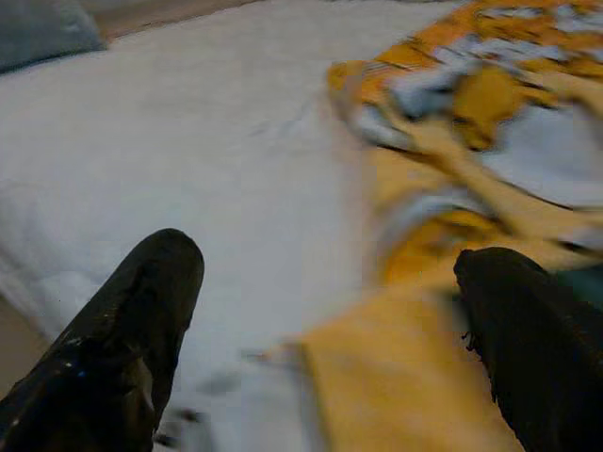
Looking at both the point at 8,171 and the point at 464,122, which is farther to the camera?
the point at 8,171

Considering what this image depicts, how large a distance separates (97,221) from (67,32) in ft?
2.368

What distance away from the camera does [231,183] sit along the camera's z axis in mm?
420

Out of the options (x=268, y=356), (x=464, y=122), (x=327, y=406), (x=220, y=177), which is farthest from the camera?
(x=220, y=177)

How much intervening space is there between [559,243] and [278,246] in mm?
210

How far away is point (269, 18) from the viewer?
107.3cm

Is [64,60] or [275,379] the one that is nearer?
[275,379]

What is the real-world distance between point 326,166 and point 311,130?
0.307 ft

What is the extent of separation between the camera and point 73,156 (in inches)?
19.60

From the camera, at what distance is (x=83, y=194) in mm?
435

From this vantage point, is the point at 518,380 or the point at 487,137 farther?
the point at 487,137

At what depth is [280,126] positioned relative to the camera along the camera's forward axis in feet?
1.710

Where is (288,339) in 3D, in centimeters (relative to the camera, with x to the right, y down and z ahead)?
(-0.9, 7.8, 25.5)

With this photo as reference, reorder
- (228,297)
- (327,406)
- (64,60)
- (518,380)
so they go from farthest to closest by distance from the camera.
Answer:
1. (64,60)
2. (228,297)
3. (327,406)
4. (518,380)

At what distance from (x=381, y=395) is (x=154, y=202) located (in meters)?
0.309

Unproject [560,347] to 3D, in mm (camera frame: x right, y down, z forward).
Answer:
(44, 21, 65)

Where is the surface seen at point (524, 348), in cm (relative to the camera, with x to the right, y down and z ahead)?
(4.3, 2.4, 7.3)

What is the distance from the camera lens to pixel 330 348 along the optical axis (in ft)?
0.745

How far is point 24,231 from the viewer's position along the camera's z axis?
423 mm

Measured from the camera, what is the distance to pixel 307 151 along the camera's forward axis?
46.3cm

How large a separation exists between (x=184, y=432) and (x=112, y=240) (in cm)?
21.4

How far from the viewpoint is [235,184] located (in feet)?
1.370

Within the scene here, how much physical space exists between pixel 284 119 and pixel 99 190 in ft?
0.841
